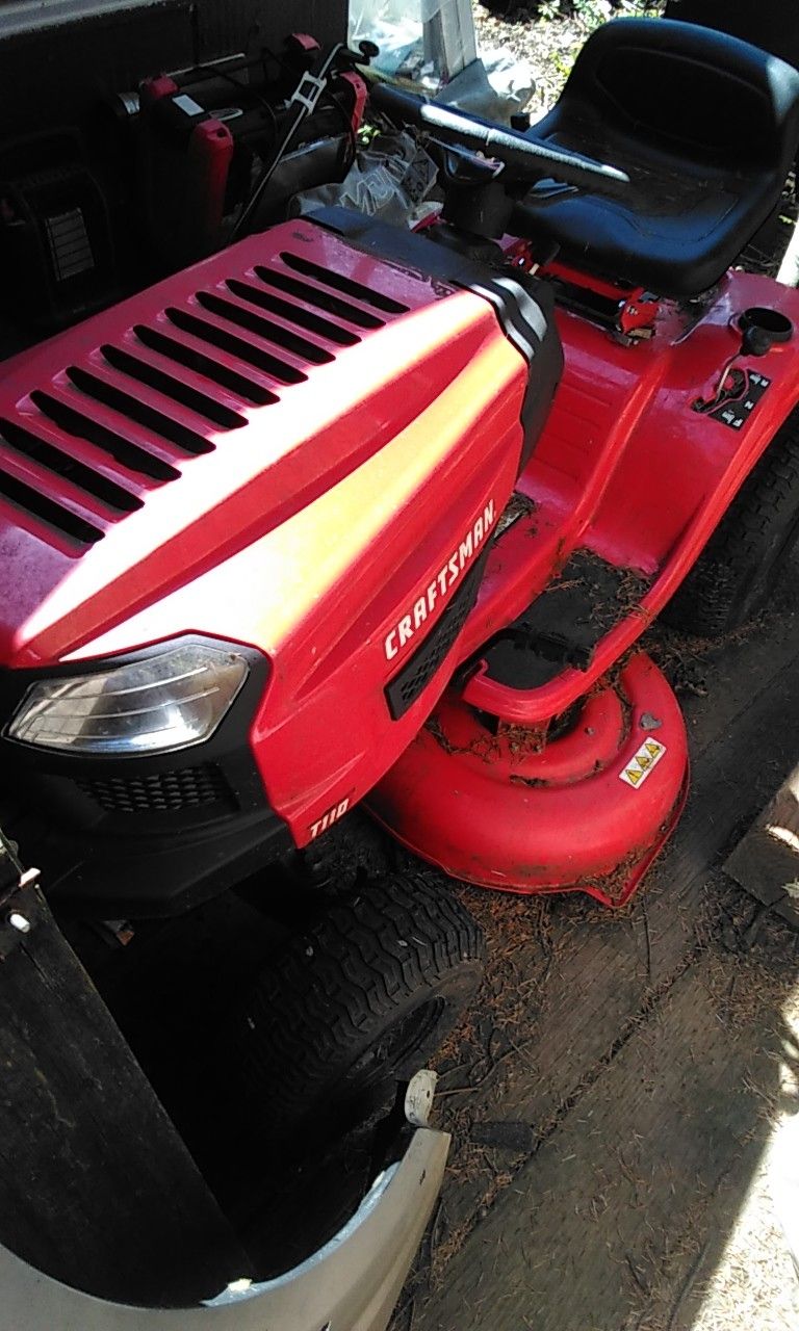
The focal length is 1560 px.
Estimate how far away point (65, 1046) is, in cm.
139.5
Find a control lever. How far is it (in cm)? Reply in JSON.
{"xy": [300, 113], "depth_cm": 221.2}
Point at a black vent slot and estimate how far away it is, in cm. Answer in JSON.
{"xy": [433, 646], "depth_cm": 178.0}
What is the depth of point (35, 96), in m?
2.646
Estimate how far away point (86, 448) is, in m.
1.571
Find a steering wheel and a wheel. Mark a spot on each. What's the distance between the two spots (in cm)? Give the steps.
Steering wheel: at (499, 142), depth ≈ 182.0 cm
Wheel: at (357, 1003), depth ≈ 185.8 cm
Gap across the image ≈ 102.8 cm
Depth gap = 185.8 − 182.0 = 3.8 cm
Total distance = √(gap across the image² + depth gap²) = √(102.8² + 3.8²) = 102.9 cm
